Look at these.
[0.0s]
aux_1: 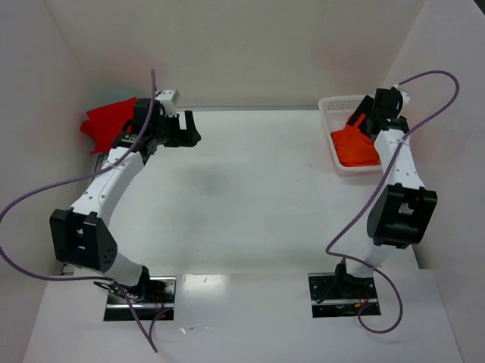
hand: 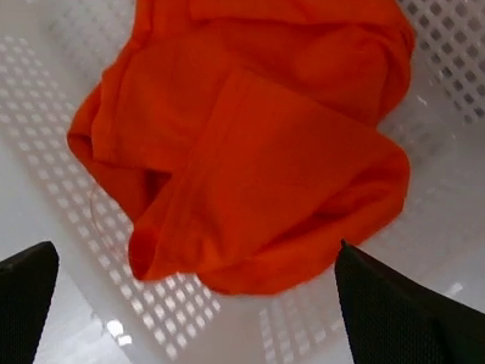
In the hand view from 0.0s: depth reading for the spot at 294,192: 11.3 inches
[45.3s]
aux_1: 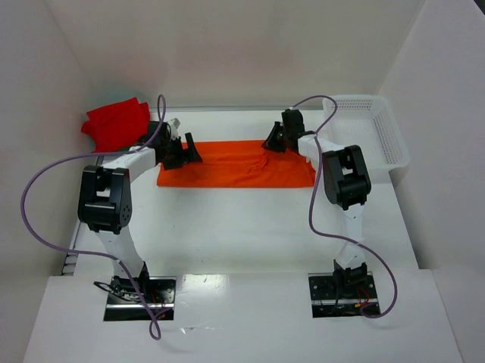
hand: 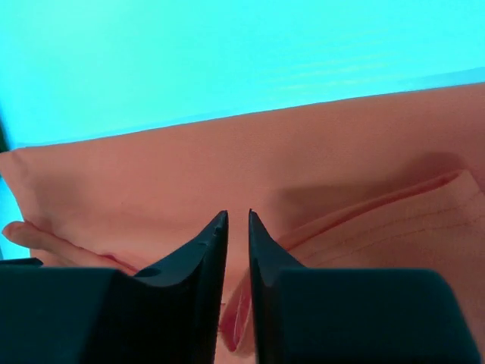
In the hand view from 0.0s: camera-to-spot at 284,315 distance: 11.2 inches
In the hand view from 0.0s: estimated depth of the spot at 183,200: 11.3 inches
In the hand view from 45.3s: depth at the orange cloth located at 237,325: 5.8 inches
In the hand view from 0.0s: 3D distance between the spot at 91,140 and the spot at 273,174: 4.5 inches
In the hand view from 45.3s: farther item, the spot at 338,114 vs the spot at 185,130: the spot at 185,130
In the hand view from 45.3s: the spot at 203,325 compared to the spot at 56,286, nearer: the spot at 56,286
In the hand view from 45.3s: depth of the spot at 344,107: 5.2 inches
